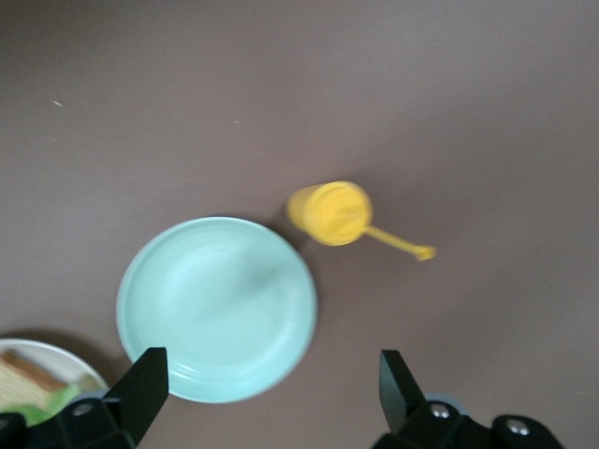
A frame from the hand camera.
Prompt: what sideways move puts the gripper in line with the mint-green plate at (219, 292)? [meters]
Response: left: 0.077

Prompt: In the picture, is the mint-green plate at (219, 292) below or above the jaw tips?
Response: above

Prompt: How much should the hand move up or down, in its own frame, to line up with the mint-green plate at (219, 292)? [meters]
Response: down: 0.039

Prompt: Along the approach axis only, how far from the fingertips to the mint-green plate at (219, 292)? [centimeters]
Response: 22.9

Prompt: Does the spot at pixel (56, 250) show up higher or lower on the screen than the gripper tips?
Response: higher

